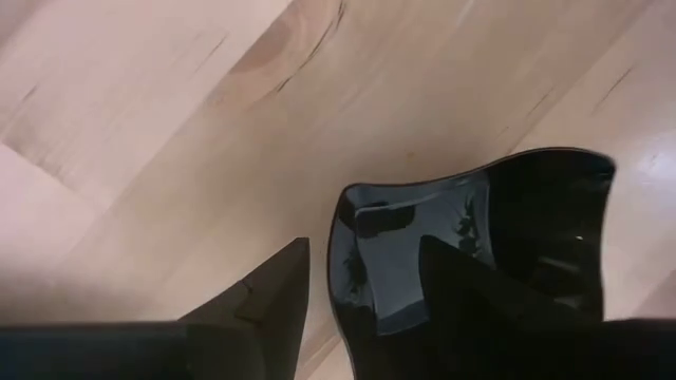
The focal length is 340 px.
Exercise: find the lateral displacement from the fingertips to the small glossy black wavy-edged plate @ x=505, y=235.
right 5.0 cm
